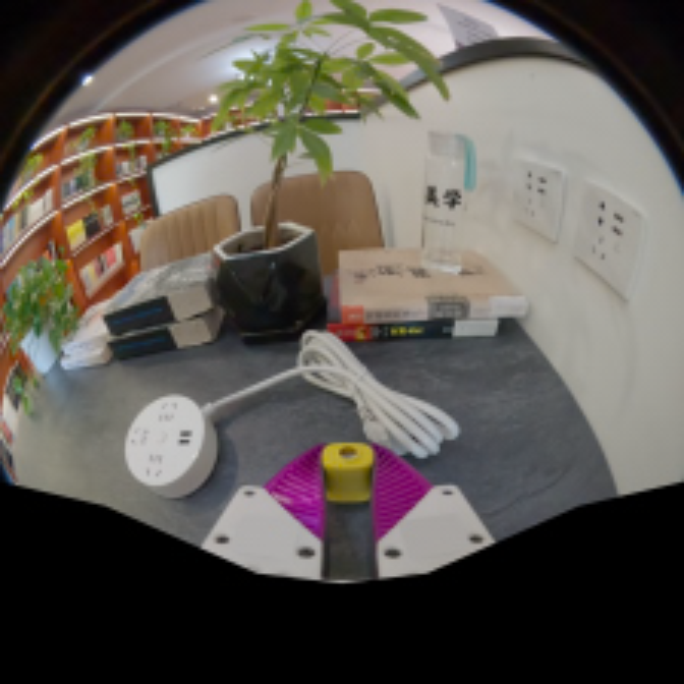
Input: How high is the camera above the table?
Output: 20.0 cm
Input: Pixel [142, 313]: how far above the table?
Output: 6.9 cm
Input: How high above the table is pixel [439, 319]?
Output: 2.9 cm
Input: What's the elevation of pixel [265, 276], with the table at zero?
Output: 9.1 cm
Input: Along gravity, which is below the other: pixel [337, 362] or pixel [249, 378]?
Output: Pixel [249, 378]
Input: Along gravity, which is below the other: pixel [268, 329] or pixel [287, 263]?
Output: Pixel [268, 329]
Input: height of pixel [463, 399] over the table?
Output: 0.0 cm
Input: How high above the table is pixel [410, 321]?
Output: 2.8 cm
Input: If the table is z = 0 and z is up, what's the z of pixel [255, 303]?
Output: 6.1 cm
